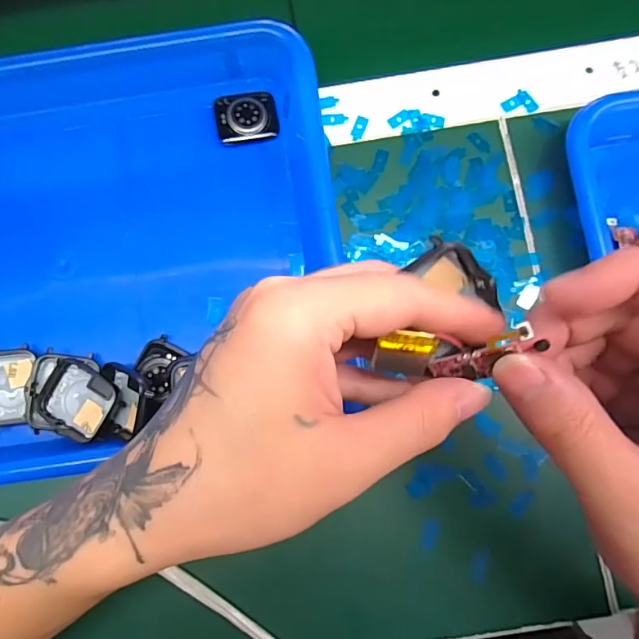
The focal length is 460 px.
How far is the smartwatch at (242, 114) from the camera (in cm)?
29.2
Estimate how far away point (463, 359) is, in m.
0.15
